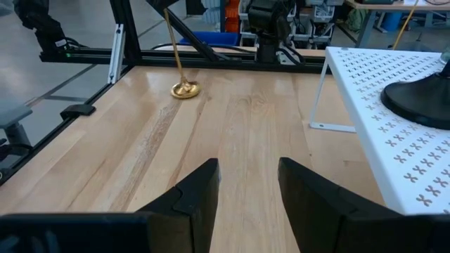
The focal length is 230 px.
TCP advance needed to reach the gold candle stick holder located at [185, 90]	39 cm.
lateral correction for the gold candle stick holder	10 cm left.
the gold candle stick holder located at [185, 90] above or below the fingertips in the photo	Above.
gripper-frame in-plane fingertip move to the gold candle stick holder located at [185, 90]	10 cm left, then 4 cm down.
